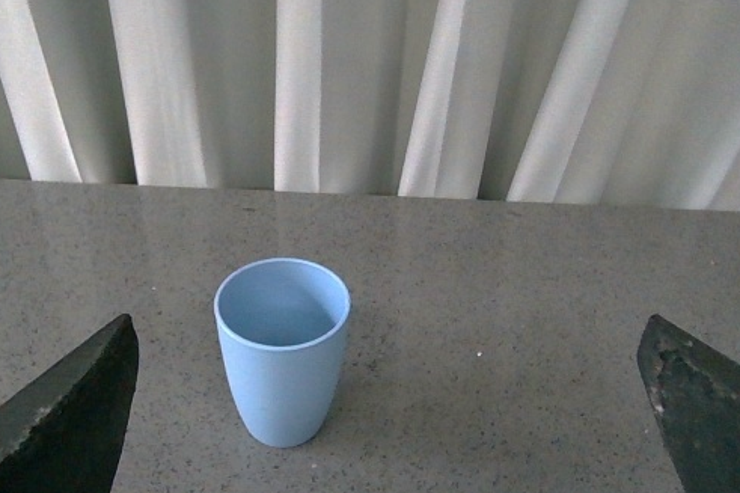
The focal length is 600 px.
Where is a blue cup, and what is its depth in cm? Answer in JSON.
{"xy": [284, 352], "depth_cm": 31.0}
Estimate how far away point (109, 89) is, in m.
0.629
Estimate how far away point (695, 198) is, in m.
0.643
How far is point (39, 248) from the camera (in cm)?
54.9
